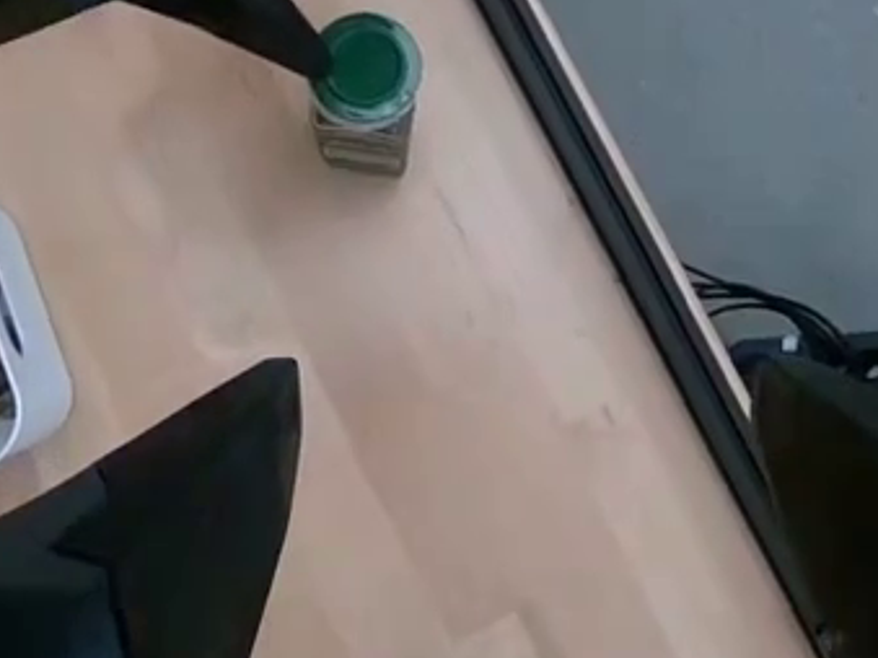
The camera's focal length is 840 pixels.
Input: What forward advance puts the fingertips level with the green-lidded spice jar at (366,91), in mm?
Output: 231 mm.
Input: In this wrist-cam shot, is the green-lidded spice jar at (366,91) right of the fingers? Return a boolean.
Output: False
